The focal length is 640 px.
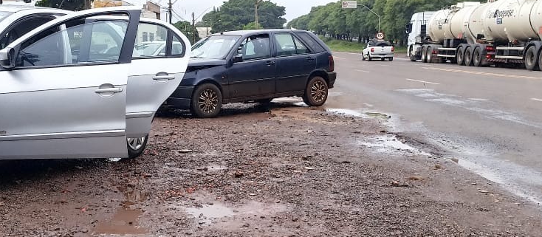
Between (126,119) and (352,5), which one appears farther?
(352,5)

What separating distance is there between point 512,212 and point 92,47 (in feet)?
12.7

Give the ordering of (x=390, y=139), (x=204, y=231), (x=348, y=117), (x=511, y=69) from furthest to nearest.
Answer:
(x=511, y=69), (x=348, y=117), (x=390, y=139), (x=204, y=231)

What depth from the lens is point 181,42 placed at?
705 cm

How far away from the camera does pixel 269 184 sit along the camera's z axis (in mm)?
6102

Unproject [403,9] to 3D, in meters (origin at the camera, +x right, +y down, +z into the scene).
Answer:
(15.29, -12.62, 76.20)

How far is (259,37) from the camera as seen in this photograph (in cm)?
1202

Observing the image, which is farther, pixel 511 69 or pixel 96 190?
pixel 511 69

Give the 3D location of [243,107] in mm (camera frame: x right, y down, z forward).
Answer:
(-559, -223, 12924)

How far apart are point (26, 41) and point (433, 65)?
30.8 m

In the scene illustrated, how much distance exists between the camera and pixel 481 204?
5565mm

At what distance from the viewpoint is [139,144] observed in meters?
7.13

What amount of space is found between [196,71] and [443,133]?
163 inches

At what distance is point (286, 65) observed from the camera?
1209 centimetres

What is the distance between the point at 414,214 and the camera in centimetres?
516

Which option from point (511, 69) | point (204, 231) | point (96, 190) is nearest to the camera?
point (204, 231)

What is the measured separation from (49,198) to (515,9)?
1082 inches

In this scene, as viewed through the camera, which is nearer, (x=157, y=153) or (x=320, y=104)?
(x=157, y=153)

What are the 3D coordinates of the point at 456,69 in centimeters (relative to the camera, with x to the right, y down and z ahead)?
(777, -206, 2788)

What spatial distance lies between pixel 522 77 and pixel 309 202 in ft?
58.9

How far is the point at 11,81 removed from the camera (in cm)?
522

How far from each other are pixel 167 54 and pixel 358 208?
9.13 feet

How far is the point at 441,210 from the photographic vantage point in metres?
5.31
